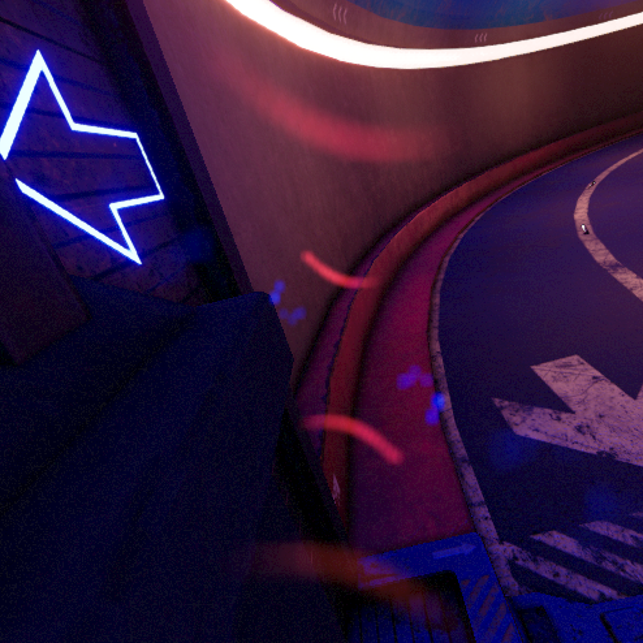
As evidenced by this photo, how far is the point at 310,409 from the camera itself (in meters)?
6.32

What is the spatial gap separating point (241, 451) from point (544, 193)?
25931 mm

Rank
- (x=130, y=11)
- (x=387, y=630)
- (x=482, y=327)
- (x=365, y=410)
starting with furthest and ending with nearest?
1. (x=482, y=327)
2. (x=365, y=410)
3. (x=387, y=630)
4. (x=130, y=11)

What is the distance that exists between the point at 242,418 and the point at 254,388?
0.21m

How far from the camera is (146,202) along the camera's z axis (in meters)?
2.68

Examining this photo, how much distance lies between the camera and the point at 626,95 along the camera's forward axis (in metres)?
34.5

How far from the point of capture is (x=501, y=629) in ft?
11.8

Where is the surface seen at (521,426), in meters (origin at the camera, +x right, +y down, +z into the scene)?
(3.28, 1.73, 6.56)

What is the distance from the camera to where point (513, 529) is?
194 inches

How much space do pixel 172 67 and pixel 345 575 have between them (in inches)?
247

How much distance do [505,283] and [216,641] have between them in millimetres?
13073

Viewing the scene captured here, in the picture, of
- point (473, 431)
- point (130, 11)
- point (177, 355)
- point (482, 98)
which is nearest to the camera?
point (177, 355)

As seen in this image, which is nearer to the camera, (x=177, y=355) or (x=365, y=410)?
(x=177, y=355)

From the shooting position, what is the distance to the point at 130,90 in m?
2.82

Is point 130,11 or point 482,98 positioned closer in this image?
point 130,11

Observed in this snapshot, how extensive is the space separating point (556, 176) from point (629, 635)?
94.2 feet

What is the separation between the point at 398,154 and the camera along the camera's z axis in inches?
779

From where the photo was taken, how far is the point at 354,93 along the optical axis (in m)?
16.1

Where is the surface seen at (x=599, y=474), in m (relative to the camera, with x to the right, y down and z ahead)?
(3.72, 2.05, 5.26)

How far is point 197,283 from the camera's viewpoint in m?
3.08

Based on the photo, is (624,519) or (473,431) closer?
(624,519)

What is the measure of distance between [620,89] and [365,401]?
134 feet

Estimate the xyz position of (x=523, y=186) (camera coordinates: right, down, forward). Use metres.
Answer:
(12.99, -8.53, 26.39)
